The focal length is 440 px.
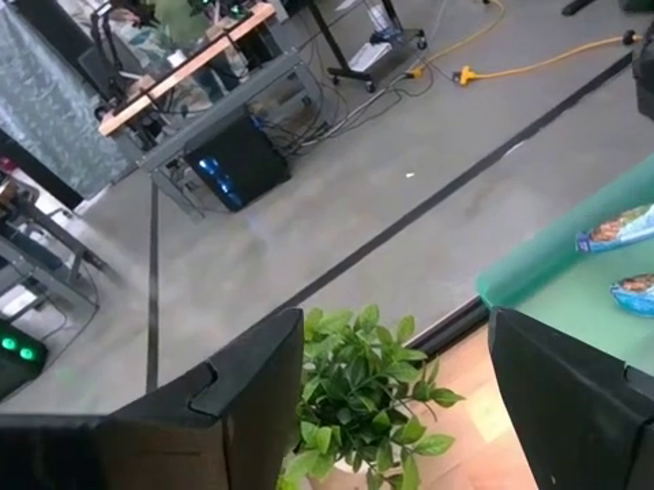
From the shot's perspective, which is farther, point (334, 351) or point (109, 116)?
point (109, 116)

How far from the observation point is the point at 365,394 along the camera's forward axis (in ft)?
1.093

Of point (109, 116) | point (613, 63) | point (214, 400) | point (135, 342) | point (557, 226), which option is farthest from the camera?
point (109, 116)

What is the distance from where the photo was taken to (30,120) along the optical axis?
4.943 metres

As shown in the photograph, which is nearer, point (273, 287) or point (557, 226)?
point (557, 226)

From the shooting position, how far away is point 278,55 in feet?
9.951

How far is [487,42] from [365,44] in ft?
3.339

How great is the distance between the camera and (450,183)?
2091 millimetres

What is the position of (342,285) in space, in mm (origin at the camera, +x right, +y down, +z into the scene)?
(72, 181, 1990)

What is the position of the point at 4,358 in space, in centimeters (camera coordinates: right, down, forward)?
(-203.6, 72.0, 282.3)

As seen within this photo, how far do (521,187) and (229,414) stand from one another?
1.973 meters

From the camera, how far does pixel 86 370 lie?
2.635m

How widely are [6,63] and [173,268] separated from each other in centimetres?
352.9

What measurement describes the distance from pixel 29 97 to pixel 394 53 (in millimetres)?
4036

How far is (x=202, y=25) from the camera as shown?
3135 millimetres

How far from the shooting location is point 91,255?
3.626 m

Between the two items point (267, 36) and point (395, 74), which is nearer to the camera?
point (267, 36)

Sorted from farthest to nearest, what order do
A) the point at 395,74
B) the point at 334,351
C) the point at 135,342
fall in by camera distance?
the point at 395,74
the point at 135,342
the point at 334,351

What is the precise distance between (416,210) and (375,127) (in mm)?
1011

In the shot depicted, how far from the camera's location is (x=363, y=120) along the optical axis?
305.1 centimetres

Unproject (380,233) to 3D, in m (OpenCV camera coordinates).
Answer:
(0.259, -0.055, 2.108)

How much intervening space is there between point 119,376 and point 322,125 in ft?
7.071

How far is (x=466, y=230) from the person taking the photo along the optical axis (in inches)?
71.70
